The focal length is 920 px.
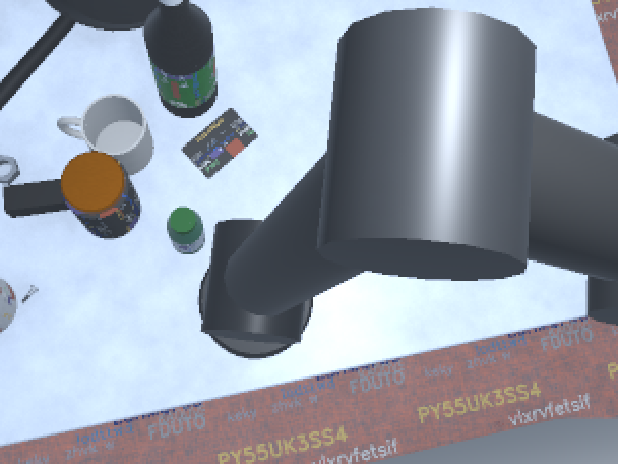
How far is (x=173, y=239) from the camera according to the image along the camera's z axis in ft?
3.508

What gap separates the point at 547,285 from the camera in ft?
3.831

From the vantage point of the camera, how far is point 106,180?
1.008m

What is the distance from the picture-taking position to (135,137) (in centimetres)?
116.6

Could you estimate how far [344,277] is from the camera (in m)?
0.647

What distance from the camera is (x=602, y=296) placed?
58.3cm

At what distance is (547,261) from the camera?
0.521 m

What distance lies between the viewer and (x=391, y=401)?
1788mm

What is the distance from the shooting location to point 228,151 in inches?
46.22

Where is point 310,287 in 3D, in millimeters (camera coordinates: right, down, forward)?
(1, 42, 703)
